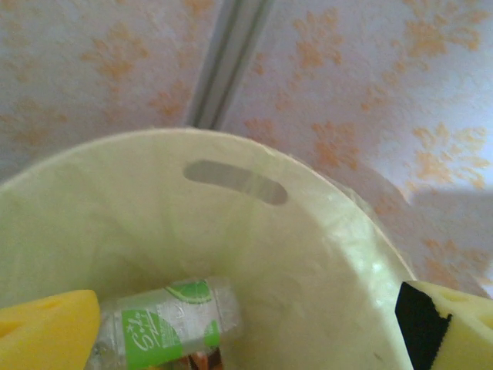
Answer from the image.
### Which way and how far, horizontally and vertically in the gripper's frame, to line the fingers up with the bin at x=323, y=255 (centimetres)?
right by 6.0 / down by 8.0

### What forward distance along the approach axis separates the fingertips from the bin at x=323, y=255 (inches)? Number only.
4.8

